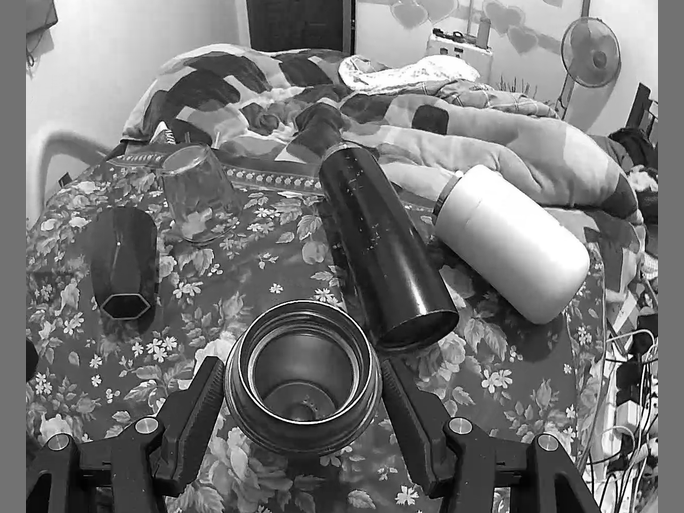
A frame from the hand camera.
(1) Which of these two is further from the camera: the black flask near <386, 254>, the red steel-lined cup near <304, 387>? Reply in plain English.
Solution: The black flask is deeper.
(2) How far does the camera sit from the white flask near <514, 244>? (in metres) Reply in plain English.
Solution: The white flask near <514, 244> sits about 0.216m away.
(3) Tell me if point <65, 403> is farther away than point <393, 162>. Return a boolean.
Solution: False
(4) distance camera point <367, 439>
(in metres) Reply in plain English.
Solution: 0.183m.
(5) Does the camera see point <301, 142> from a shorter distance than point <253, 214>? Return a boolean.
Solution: False
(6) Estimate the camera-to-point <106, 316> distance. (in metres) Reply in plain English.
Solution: Somewhere near 0.231m.
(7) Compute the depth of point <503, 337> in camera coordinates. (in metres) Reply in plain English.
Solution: I'd say 0.236m.
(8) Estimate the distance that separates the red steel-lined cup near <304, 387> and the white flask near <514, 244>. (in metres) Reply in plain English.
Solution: Looks like 0.190m.
